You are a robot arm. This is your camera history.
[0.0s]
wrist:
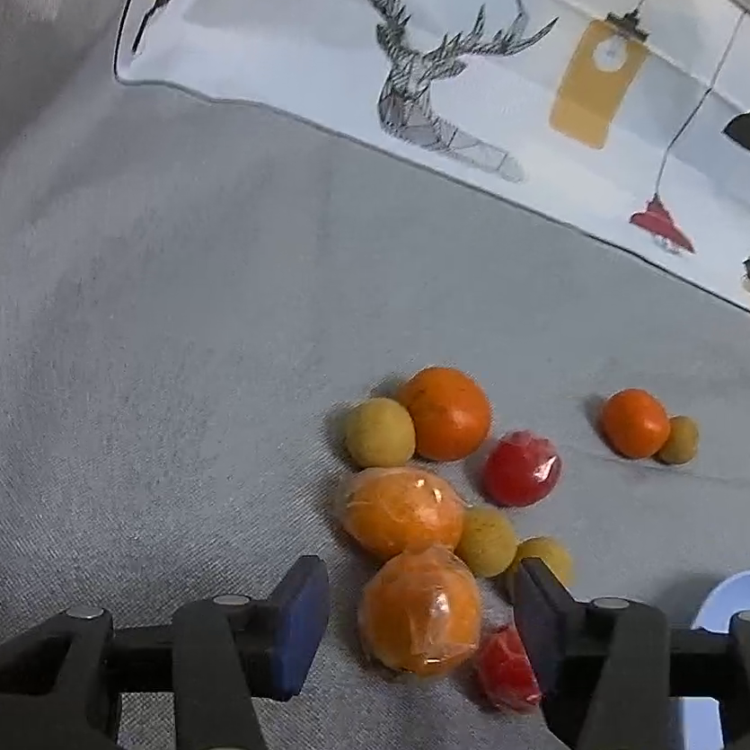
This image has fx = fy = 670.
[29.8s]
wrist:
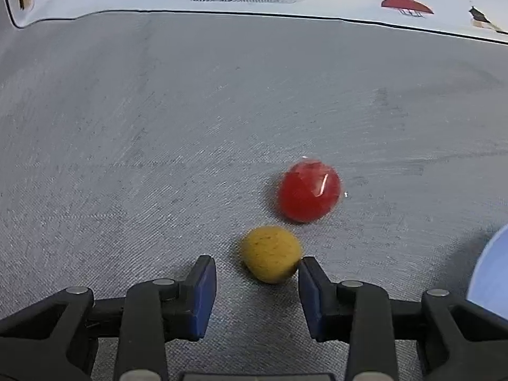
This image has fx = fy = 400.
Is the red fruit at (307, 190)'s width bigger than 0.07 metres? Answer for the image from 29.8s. No.
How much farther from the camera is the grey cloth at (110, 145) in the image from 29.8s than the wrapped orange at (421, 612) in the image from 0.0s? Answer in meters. 0.033 metres.
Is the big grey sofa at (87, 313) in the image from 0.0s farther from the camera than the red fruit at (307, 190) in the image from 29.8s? Yes.
